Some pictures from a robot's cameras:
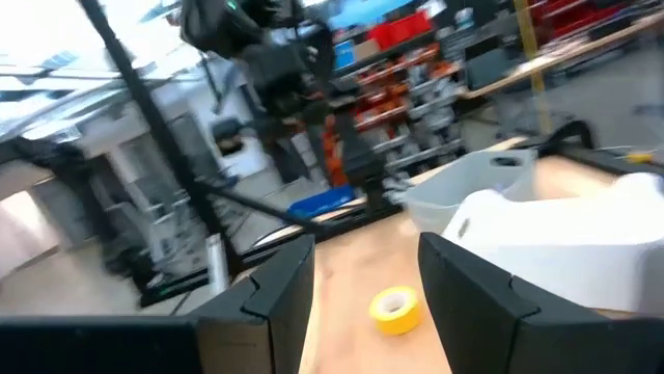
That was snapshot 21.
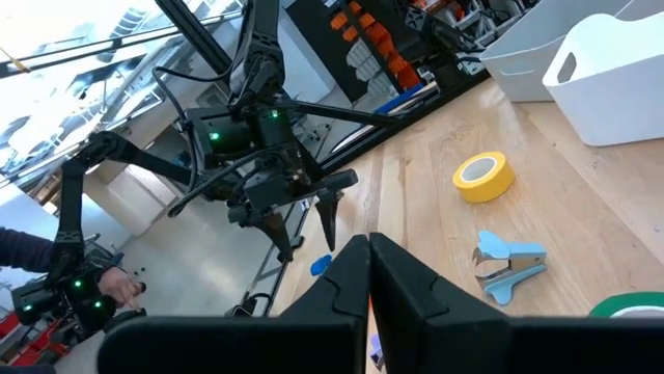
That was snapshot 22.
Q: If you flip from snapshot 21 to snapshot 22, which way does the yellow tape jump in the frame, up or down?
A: Up.
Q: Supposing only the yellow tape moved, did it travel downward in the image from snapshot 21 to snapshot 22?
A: No.
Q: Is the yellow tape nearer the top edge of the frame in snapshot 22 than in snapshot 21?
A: Yes.
